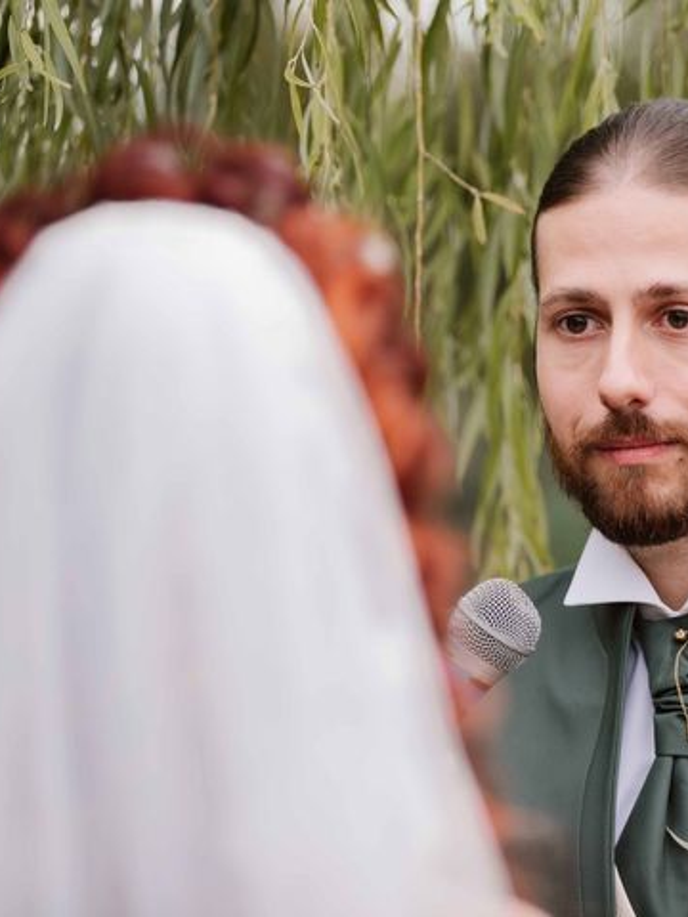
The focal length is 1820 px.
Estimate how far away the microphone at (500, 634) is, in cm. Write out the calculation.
Edge pixels: (451, 667), (530, 598)
Physical span across the view: about 13.7 cm
Span in pixels = sqrt((530 - 451)^2 + (667 - 598)^2) = 105 px
Depth = focal length * physical span / span in pixels = 1820 * 13.7 / 105 = 237.5 cm
